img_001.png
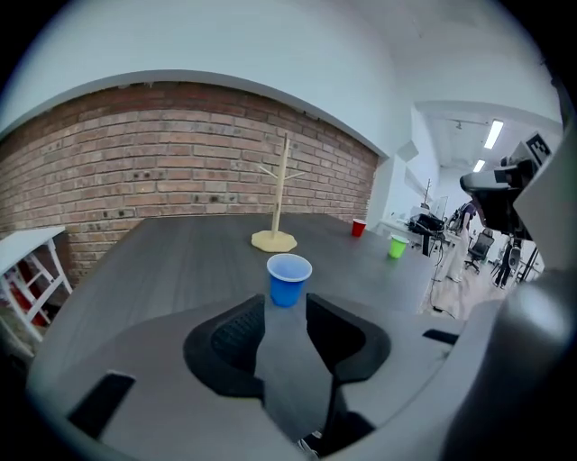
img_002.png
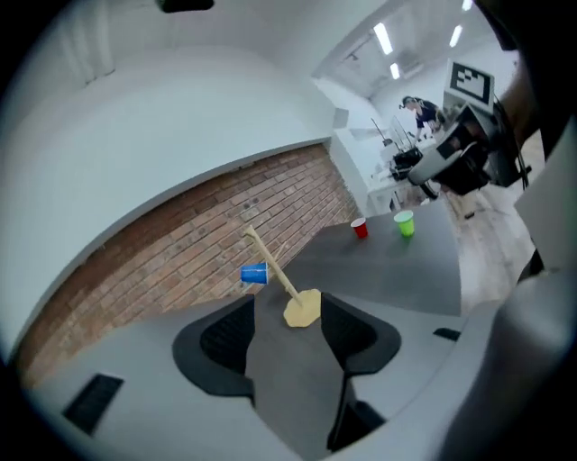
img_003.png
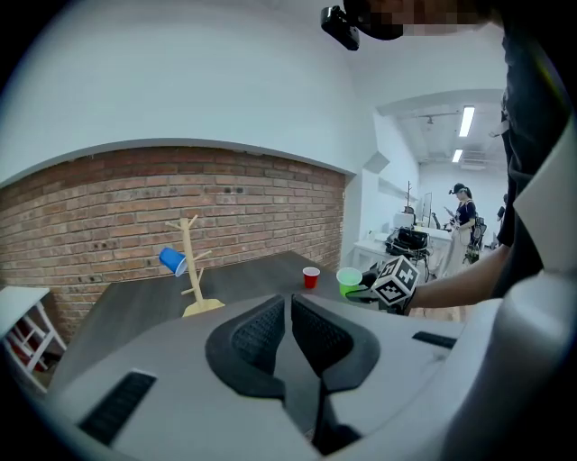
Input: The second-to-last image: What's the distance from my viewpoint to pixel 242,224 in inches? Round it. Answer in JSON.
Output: {"estimate_in": 31}
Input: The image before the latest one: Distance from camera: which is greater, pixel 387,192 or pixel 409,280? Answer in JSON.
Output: {"estimate": "pixel 387,192"}
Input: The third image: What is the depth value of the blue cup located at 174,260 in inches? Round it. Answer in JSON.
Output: {"estimate_in": 13}
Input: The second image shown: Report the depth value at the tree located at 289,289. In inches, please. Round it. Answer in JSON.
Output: {"estimate_in": 17}
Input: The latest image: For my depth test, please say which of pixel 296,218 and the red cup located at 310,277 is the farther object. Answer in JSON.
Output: {"estimate": "pixel 296,218"}
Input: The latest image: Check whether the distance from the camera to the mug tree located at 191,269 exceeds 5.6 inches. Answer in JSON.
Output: {"estimate": true}
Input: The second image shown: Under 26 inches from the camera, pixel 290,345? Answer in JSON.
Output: {"estimate": true}
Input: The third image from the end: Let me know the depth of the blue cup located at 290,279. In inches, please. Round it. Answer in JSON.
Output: {"estimate_in": 8}
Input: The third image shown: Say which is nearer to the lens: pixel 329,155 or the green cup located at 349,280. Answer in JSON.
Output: {"estimate": "green cup located at 349,280"}
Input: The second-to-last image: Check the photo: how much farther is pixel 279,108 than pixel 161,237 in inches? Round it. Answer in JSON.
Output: {"estimate_in": 16}
